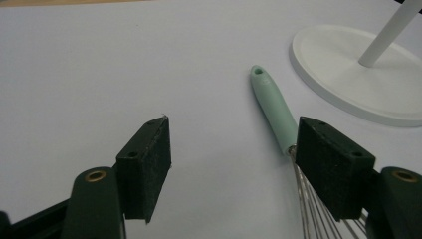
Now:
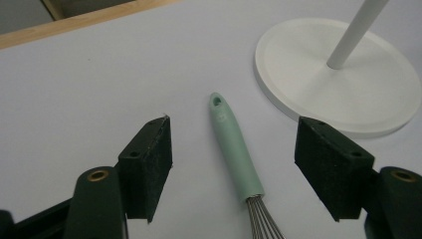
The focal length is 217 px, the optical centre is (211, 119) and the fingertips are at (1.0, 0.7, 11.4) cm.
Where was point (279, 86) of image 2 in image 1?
[315, 71]
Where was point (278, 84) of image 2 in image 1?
[314, 69]
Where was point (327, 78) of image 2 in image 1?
[359, 72]
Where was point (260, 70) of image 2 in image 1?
[297, 57]
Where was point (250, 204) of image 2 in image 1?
[293, 153]
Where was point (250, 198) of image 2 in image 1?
[292, 147]
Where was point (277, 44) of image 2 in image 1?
[312, 40]
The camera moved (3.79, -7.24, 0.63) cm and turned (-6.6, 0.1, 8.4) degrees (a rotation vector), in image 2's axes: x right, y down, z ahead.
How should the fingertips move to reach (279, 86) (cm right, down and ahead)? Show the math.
Same point in image 1: (315, 71)
Lens distortion: small
With the camera's turn undone = (315, 71) rotated by (6.6, -0.1, -8.4) degrees = (308, 29)
Parallax in y = 29 − 86 = -57 px
Pixels from centre = 29 − 119 = -90 px
Depth = (focal length × move down − pixels from centre × move ahead) ÷ parallax = (217 × (-7.24) − (-90) × 0.63) ÷ (-57) = (-1571.08 − (-56.7)) ÷ (-57) = -1514.38 ÷ (-57) = 26.6 cm
Right of the camera = (x − centre x) × depth ÷ focal length = (279 − 211) × 26.6 ÷ 217 = 8.3 cm
Down from the camera = (y − centre y) × depth ÷ focal length = (86 − 119) × 26.6 ÷ 217 = -4.0 cm
Offset = (right, down, depth) − fingertips = (8.3, -4.0, 26.6) − (1.0, 0.7, 11.4) = (7.3, -4.7, 15.2) cm
Would closing now pinch that exact spot? no
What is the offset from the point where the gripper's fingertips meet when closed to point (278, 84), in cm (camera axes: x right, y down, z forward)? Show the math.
Same point in image 1: (314, 69)
Lens distortion: small
With the camera's turn undone = (314, 69) rotated by (6.6, -0.1, -8.4) degrees = (307, 27)
Parallax in y = 27 − 84 = -57 px
Pixels from centre = 27 − 119 = -92 px
Depth = (focal length × move down − pixels from centre × move ahead) ÷ parallax = (217 × (-7.24) − (-92) × 0.63) ÷ (-57) = (-1571.08 − (-57.96)) ÷ (-57) = -1513.12 ÷ (-57) = 26.5 cm
Right of the camera = (x − centre x) × depth ÷ focal length = (278 − 211) × 26.5 ÷ 217 = 8.2 cm
Down from the camera = (y − centre y) × depth ÷ focal length = (84 − 119) × 26.5 ÷ 217 = -4.3 cm
Offset = (right, down, depth) − fingertips = (8.2, -4.3, 26.5) − (1.0, 0.7, 11.4) = (7.2, -5.0, 15.1) cm
Would closing now pinch that exact spot? no
